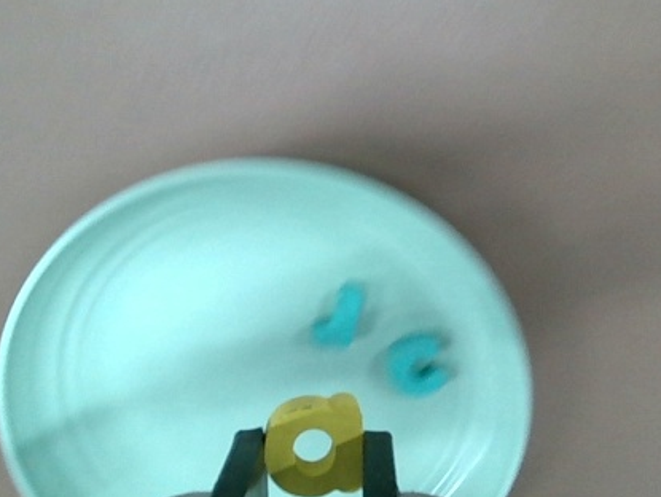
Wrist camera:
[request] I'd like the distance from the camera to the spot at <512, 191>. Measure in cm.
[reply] 23.2 cm
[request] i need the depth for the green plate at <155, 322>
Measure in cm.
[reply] 24.4 cm
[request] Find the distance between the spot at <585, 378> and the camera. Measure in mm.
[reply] 255 mm
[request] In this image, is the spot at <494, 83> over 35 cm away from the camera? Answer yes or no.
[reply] No
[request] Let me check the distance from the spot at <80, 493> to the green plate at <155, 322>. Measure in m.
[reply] 0.079 m
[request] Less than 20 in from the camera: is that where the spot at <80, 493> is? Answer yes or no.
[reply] Yes
